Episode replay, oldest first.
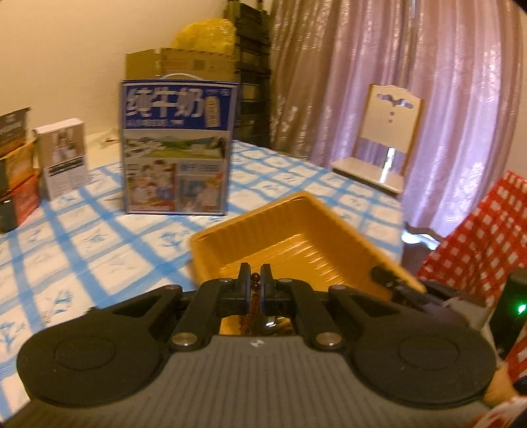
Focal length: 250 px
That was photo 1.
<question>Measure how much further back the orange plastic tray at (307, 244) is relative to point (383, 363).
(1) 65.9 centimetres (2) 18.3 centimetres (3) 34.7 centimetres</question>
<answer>3</answer>
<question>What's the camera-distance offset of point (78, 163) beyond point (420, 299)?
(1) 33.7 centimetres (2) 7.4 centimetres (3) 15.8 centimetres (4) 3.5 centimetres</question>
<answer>1</answer>
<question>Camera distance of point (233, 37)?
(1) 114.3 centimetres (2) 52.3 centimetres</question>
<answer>1</answer>
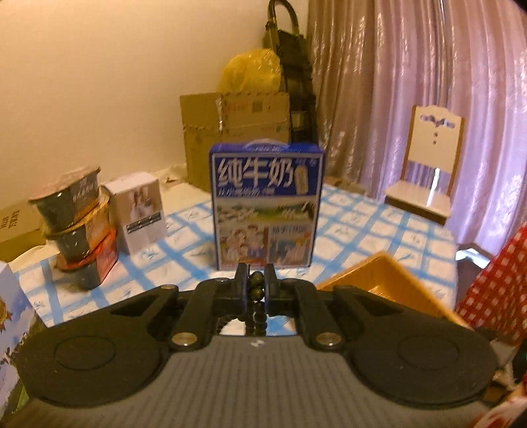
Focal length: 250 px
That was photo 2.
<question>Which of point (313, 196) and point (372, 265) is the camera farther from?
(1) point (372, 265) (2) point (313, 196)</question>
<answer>2</answer>
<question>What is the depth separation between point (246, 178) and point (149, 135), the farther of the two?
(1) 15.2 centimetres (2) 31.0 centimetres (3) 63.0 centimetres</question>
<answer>3</answer>
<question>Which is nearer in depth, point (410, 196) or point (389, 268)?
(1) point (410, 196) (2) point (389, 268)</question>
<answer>2</answer>
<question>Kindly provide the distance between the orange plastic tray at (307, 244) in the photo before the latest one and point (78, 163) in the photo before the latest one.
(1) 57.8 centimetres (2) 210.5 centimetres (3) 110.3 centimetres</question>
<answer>1</answer>
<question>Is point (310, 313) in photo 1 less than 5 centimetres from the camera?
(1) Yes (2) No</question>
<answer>2</answer>
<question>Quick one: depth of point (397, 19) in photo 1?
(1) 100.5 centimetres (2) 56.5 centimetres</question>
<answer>1</answer>
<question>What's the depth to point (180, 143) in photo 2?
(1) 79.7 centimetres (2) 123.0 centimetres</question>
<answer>2</answer>
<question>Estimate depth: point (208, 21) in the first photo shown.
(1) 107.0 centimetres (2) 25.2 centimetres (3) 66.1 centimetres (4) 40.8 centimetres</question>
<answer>1</answer>
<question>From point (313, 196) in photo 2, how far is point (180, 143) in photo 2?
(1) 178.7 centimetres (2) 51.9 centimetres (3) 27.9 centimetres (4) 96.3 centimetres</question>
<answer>4</answer>
